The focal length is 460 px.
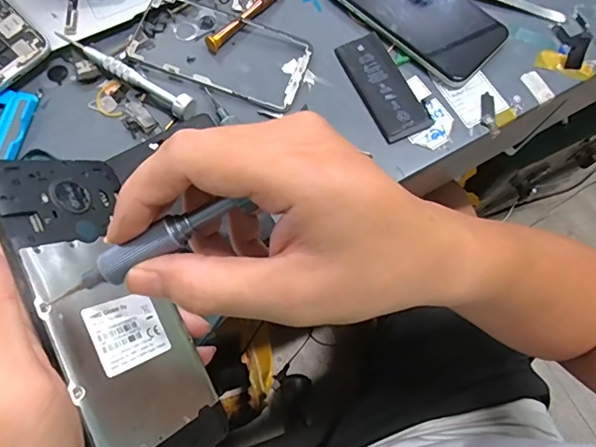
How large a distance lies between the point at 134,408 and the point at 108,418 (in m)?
0.013

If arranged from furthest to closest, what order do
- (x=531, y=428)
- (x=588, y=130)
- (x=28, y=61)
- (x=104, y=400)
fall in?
(x=588, y=130) → (x=531, y=428) → (x=28, y=61) → (x=104, y=400)

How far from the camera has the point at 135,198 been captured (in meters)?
0.173

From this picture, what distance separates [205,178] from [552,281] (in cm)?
21.9

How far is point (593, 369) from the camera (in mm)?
338

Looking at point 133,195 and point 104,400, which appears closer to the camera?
point 133,195

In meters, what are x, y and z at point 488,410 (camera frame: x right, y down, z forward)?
(0.201, 0.196, 0.498)

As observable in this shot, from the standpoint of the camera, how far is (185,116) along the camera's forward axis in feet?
1.116

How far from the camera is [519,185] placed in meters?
0.932

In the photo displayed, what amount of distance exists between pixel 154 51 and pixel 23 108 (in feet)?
0.352

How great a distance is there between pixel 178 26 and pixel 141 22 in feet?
0.098

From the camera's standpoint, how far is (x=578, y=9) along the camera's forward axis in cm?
38.6

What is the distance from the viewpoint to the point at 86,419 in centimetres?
19.9

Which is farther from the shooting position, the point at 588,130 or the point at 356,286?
the point at 588,130

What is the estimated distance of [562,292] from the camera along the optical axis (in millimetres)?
282

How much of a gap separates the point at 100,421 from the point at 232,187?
0.398 ft

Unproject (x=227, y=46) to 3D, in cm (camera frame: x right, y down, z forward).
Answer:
(-5.8, -14.6, 36.9)

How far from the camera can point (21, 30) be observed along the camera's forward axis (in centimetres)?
34.8

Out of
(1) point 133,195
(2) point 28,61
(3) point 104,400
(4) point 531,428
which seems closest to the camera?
(1) point 133,195

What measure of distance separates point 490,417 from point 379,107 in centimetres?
34.9

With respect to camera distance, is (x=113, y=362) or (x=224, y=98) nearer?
(x=113, y=362)

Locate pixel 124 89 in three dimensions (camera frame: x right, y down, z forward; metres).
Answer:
(-0.136, -0.104, 0.351)

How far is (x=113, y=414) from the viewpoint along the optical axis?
0.678 ft
